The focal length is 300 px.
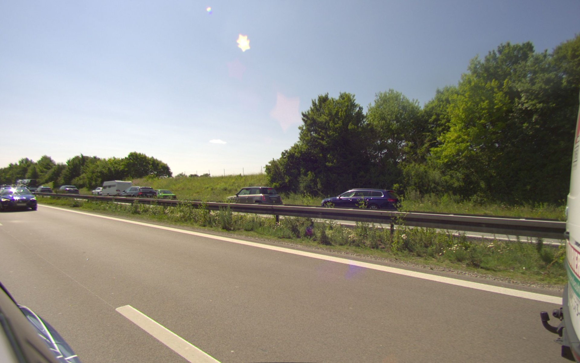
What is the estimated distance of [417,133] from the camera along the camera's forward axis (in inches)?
1372

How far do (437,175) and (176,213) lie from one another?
23.7m

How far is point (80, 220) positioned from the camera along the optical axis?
12.9 metres

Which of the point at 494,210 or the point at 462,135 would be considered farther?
the point at 462,135

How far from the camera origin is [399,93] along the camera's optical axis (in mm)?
2316

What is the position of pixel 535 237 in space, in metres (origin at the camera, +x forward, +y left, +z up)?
(1.73, -1.43, -0.32)

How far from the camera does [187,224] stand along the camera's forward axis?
11.6 meters

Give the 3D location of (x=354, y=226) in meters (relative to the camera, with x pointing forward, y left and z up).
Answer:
(10.45, -2.40, -1.53)

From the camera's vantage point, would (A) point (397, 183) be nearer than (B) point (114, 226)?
No

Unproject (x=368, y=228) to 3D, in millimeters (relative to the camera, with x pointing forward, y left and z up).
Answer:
(8591, -2364, -1340)

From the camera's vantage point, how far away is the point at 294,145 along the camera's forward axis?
42.0 metres

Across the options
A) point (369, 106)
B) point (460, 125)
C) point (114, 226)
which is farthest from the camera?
point (460, 125)

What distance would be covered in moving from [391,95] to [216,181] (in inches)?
2104

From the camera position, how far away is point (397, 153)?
1377 inches

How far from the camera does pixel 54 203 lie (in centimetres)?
2503

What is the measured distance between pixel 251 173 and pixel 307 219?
40.3 m

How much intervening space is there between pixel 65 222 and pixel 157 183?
194 ft

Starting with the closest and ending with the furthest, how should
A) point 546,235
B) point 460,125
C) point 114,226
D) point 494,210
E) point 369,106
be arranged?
point 546,235 → point 369,106 → point 114,226 → point 494,210 → point 460,125

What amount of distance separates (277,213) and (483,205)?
22056mm

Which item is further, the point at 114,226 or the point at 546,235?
the point at 114,226

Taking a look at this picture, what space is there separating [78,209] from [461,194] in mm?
29153

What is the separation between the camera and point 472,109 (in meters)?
25.2

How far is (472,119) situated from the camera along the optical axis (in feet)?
92.6
